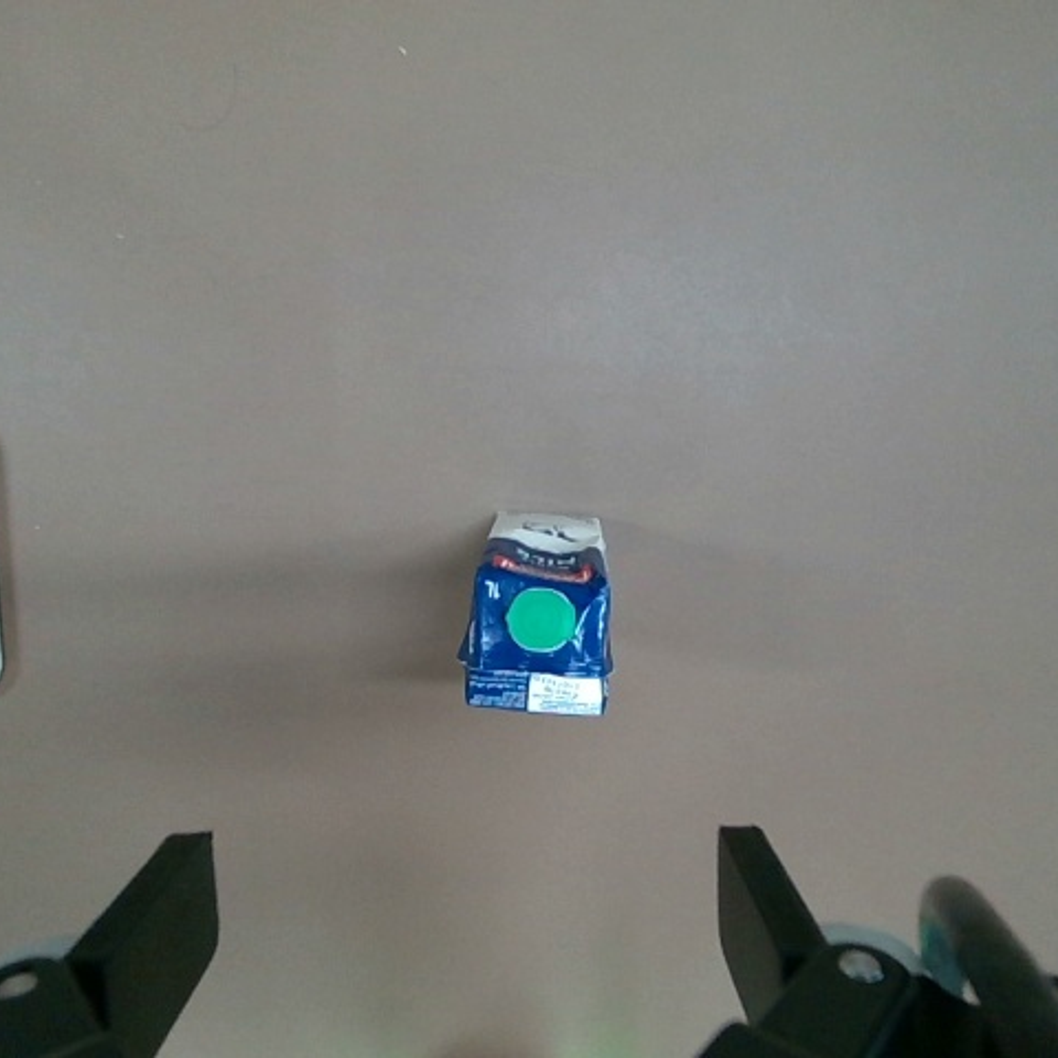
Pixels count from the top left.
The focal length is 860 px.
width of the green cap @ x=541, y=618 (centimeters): 3.5
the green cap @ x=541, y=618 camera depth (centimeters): 43.8
